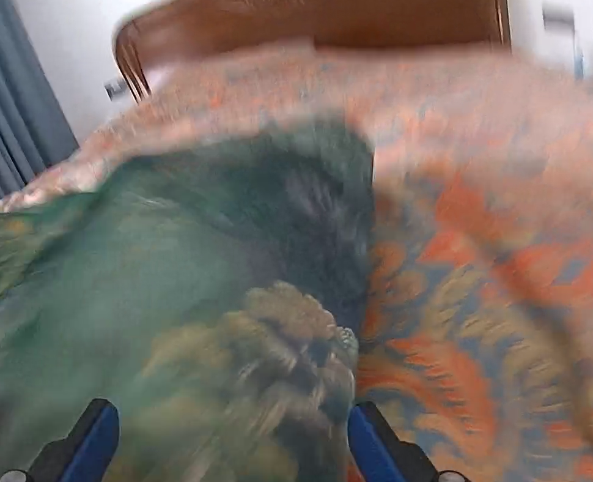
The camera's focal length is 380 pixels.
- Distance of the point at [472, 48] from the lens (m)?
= 1.34
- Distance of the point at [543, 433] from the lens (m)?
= 0.13
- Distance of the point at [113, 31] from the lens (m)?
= 1.57
